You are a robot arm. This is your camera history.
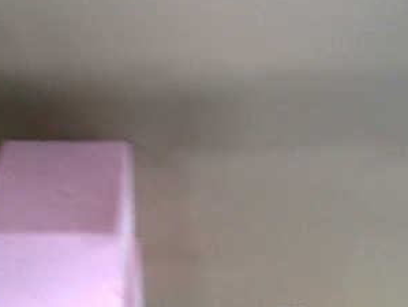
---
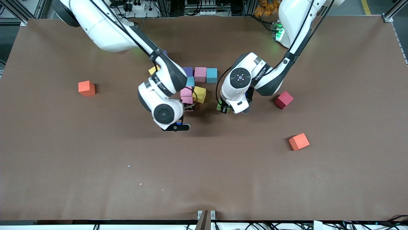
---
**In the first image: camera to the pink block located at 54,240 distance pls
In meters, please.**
about 0.199 meters

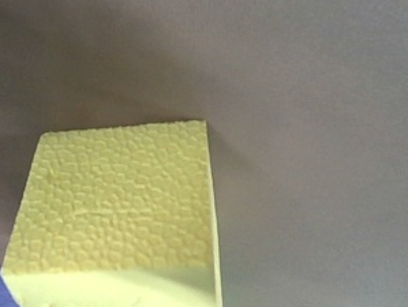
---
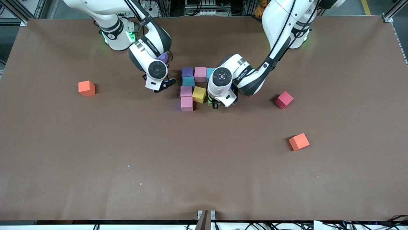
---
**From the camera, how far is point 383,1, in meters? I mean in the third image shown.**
about 0.154 meters

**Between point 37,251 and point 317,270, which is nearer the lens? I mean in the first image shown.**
point 37,251

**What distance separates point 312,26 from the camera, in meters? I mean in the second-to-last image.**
about 0.159 meters

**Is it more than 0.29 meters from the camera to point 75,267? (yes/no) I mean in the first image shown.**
no

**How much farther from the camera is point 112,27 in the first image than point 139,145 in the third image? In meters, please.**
0.040 meters

